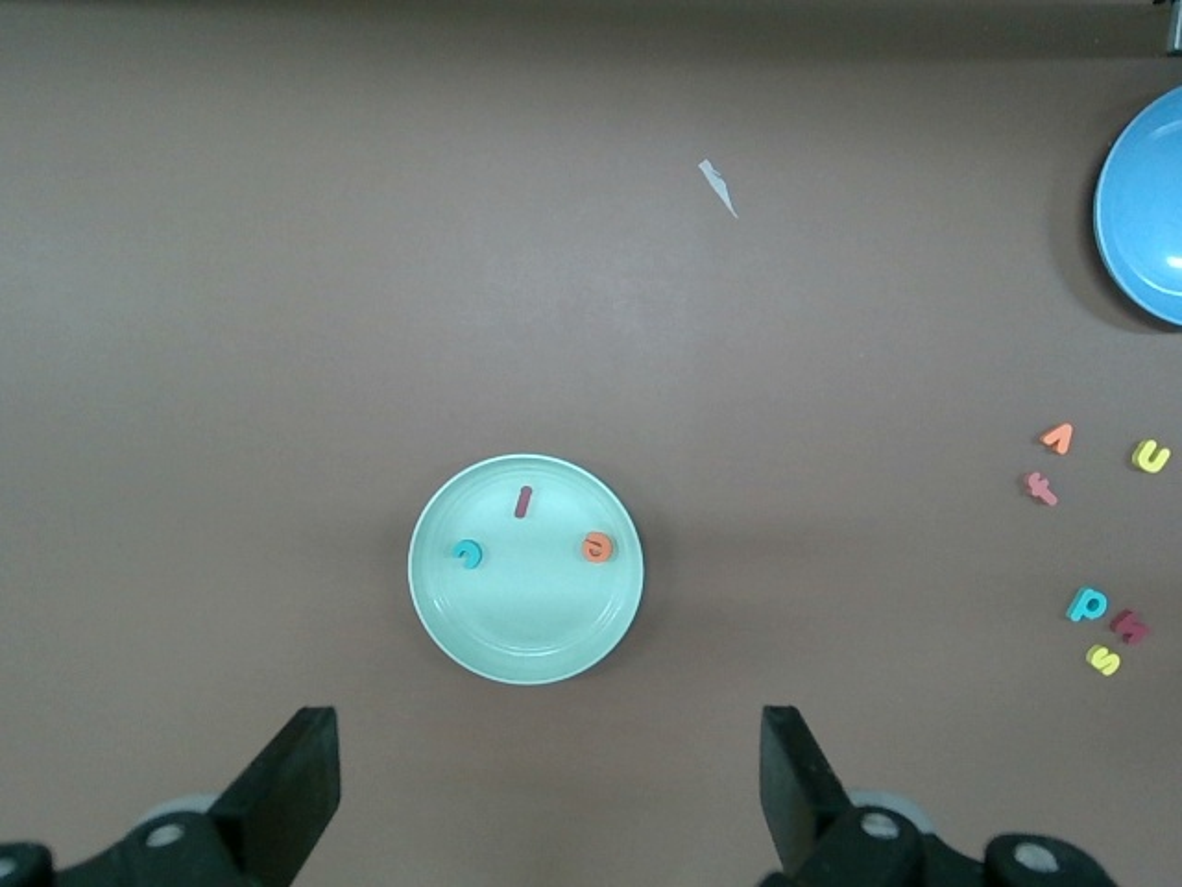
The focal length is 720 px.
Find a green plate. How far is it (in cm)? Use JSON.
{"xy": [543, 605], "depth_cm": 62.0}
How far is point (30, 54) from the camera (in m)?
0.583
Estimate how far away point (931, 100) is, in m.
0.578
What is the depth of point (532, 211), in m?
0.592
